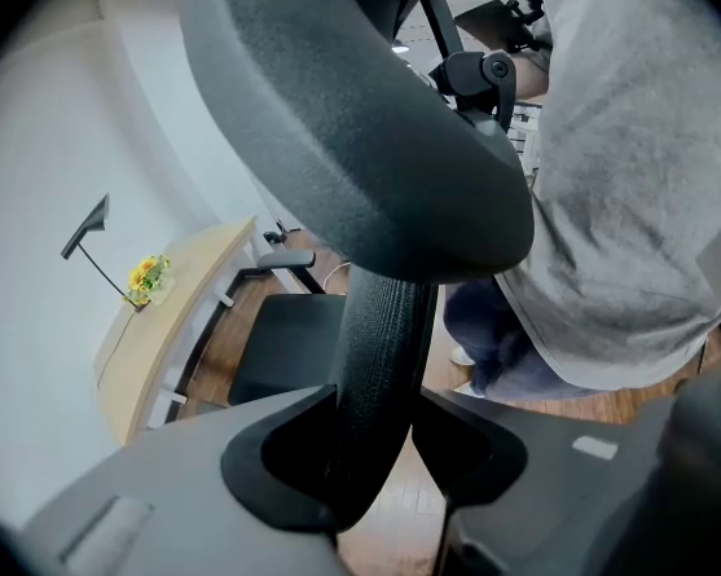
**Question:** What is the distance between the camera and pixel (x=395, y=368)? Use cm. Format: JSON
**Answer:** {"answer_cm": 7.6}

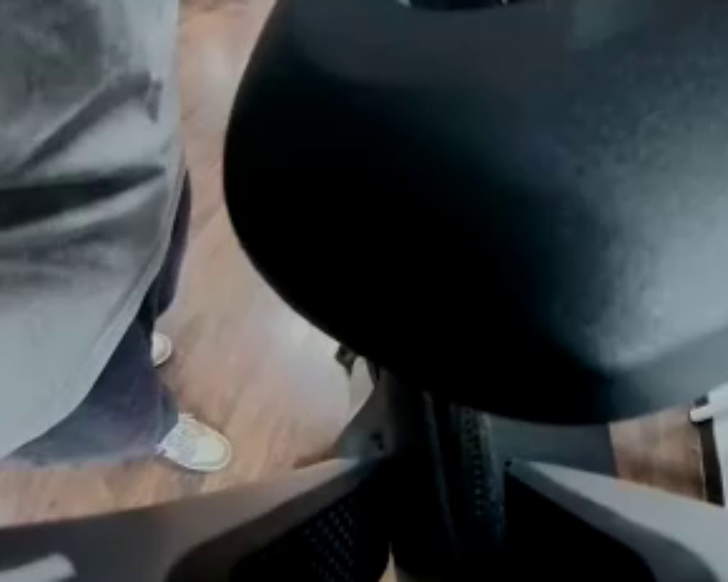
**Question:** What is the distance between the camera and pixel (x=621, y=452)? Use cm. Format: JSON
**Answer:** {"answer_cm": 118.8}

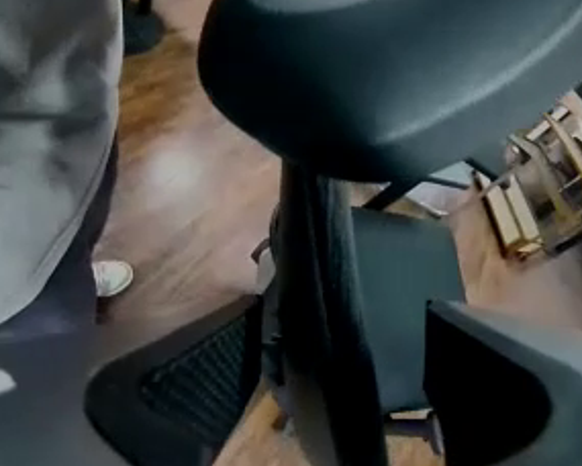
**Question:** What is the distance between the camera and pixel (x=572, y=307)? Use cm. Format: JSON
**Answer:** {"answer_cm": 168.2}

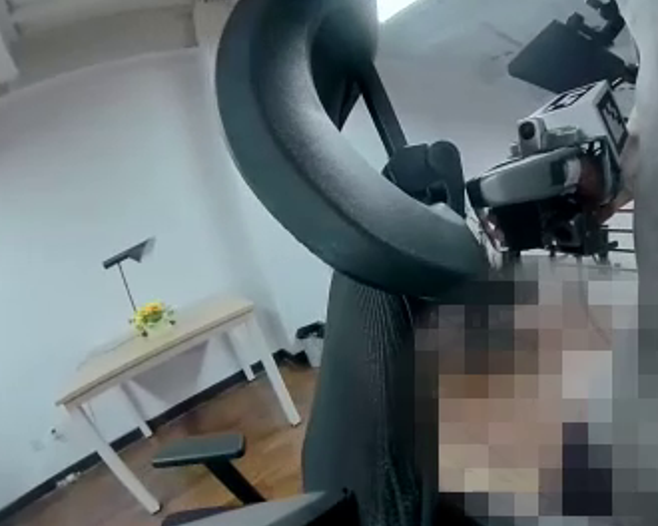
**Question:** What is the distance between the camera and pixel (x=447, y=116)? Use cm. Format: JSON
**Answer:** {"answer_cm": 349.9}

